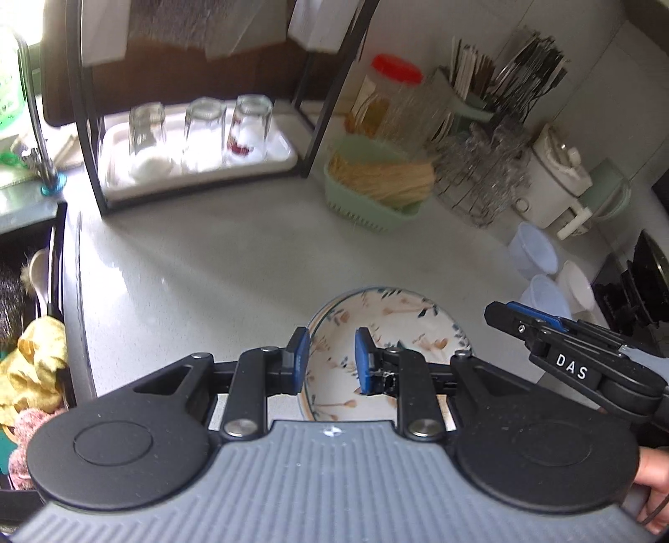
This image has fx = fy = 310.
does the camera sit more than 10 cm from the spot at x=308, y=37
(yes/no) Yes.
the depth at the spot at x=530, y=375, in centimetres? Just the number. 38.7
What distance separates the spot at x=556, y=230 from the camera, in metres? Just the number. 0.683
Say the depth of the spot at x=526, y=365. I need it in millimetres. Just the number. 395
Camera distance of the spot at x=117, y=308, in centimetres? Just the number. 25.7
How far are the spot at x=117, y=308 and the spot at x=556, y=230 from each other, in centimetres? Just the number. 92.9
